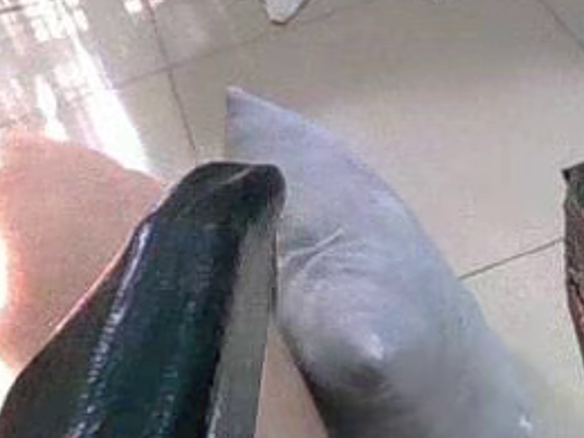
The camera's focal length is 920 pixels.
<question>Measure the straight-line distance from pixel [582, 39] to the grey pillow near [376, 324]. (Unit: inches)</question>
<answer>29.9 inches</answer>
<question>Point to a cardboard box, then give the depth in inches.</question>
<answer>I don't see any cardboard box in this image.</answer>
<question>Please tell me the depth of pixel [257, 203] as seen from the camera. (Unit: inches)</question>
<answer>3.5 inches</answer>
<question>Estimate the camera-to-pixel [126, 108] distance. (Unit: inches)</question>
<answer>50.2 inches</answer>
